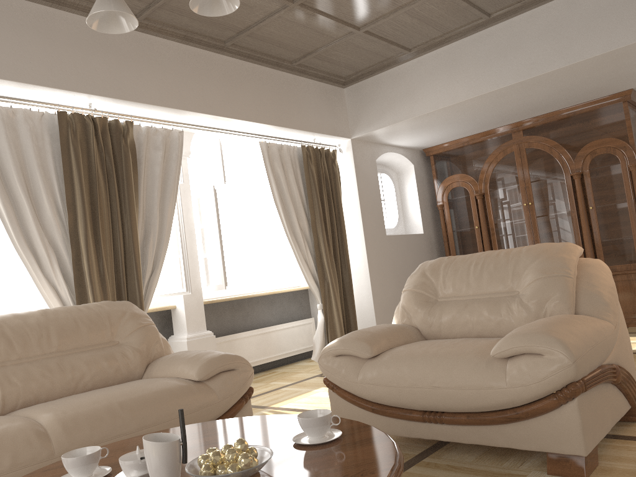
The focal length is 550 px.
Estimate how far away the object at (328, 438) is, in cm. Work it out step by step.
Opposite edges: (292, 440), (342, 433)
True size: about 14.9 cm
Apparent size = sqrt((342 - 292)^2 + (440 - 433)^2) = 50 px
Distance = focal length * true size / apparent size = 550 * 14.9 / 50 = 163.9 cm
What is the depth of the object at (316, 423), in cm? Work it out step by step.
Opposite edges: (298, 420), (340, 420)
True size: about 12.6 cm
Apparent size = 340 - 298 = 42 px
Distance = focal length * true size / apparent size = 550 * 12.6 / 42 = 165.0 cm
